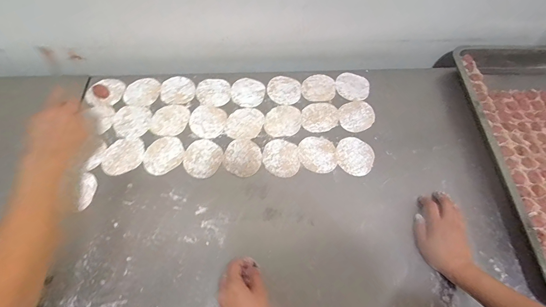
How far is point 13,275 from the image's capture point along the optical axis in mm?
379

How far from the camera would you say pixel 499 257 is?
21.12 inches

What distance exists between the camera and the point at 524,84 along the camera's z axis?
759 mm

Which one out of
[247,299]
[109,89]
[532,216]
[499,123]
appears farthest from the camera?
[109,89]

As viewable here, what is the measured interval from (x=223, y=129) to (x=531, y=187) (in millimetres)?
615

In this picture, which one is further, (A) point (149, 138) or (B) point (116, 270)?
(A) point (149, 138)

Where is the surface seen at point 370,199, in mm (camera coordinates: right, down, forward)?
(191, 90, 603)

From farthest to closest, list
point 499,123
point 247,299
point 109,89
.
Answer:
point 109,89 > point 499,123 > point 247,299

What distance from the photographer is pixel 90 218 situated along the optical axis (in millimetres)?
585

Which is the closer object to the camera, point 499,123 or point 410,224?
point 410,224

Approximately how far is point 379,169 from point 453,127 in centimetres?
22.0

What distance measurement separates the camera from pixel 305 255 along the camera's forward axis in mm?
550

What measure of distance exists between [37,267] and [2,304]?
2.22 inches

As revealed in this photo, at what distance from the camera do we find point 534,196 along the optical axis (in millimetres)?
559

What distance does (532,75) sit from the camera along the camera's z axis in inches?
29.13

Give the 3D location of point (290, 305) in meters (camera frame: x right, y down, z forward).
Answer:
(0.029, 0.252, 0.514)

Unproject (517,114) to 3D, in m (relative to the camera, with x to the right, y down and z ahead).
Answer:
(0.522, -0.083, 0.647)

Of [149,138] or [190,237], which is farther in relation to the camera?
[149,138]

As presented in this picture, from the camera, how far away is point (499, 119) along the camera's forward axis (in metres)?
0.641

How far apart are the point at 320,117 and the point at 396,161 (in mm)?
190

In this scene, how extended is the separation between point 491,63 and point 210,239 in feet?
2.636

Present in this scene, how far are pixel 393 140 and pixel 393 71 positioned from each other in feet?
0.696

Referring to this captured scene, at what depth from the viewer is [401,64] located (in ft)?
2.723
